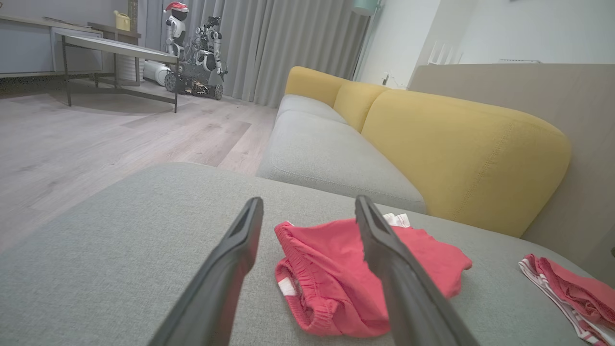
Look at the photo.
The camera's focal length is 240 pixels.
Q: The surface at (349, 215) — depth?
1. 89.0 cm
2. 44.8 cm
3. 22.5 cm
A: 2
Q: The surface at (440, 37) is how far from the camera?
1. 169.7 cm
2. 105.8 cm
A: 1
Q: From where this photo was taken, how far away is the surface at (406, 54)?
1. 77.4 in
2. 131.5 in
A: 1
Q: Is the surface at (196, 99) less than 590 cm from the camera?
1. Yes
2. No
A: 1
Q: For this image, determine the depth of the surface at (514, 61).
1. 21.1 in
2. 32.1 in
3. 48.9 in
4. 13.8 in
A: 3
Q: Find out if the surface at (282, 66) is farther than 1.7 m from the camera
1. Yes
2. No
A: 1
